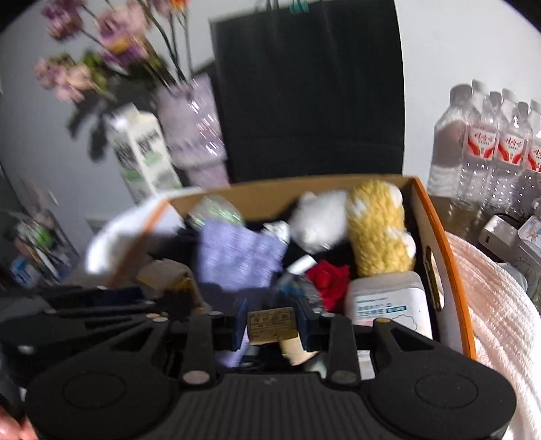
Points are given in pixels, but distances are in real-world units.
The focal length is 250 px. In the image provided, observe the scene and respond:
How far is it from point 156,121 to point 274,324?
411mm

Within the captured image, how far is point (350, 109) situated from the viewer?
0.863 ft

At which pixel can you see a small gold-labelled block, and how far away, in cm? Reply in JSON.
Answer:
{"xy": [271, 324], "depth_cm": 12.6}

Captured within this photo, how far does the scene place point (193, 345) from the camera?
7.1 cm

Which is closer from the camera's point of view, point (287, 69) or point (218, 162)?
point (287, 69)

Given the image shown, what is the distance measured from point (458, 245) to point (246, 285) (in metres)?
0.225

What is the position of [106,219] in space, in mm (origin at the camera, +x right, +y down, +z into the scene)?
(-696, -104, 885)

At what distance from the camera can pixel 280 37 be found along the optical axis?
0.775 feet

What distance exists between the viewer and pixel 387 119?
24.9 centimetres

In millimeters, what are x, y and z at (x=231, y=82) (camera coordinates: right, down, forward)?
(-56, -220, 290)

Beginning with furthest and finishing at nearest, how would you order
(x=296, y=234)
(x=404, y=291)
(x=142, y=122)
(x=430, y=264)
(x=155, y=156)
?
(x=155, y=156) → (x=142, y=122) → (x=296, y=234) → (x=430, y=264) → (x=404, y=291)

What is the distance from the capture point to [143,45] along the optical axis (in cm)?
21.9

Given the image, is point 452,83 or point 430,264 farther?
point 452,83

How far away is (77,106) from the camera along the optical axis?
1.718ft

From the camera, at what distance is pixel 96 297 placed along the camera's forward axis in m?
0.151

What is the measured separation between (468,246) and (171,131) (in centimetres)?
44.2

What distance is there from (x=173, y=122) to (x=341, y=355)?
0.398 metres

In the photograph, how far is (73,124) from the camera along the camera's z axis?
0.582 m

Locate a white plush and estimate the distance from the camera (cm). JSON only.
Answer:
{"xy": [321, 220], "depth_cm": 23.4}

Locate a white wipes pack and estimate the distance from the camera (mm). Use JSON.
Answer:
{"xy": [389, 301], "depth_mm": 162}

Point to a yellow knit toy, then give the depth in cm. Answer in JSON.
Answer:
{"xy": [375, 227], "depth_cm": 20.0}
